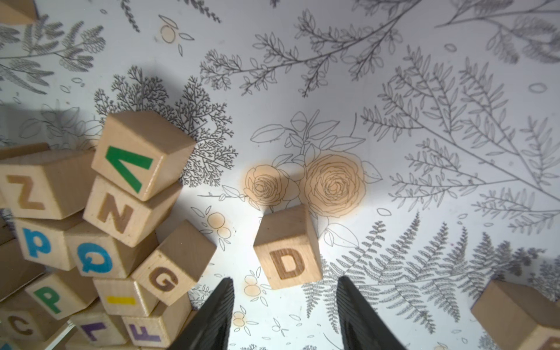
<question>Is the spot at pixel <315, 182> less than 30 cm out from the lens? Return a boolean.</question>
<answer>true</answer>
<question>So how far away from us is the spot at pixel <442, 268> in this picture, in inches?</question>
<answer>about 5.2 in</answer>
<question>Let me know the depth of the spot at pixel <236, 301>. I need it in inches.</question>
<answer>about 6.1 in</answer>
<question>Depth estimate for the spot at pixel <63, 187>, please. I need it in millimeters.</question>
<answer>about 105 mm</answer>
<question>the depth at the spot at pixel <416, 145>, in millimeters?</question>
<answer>about 107 mm</answer>
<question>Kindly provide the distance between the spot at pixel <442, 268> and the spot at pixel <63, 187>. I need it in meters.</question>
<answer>about 0.232 m</answer>
